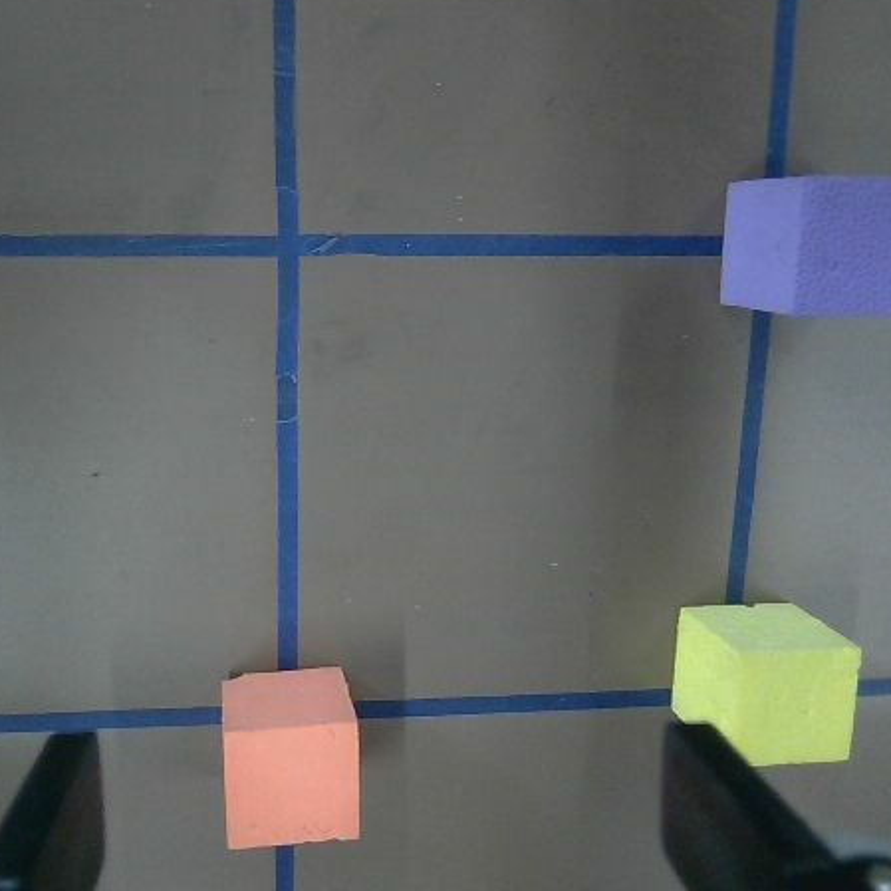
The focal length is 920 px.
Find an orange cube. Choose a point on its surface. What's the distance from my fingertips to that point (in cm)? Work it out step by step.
Where the fingertips would meet: pixel (377, 753), depth ≈ 16.0 cm
Orange cube: pixel (292, 757), depth ≈ 41.8 cm
Forward = object depth − fingertip depth = 41.8 − 16.0 = 25.8 cm
Right of the fingertips ≈ -2.1 cm
Down from the fingertips ≈ 9.9 cm
Total distance = √(forward² + right² + down²) = √(25.8² + (-2.1)² + 9.9²) = 27.7 cm
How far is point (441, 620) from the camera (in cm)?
47.7
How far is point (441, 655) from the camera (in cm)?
48.1
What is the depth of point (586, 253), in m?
0.447
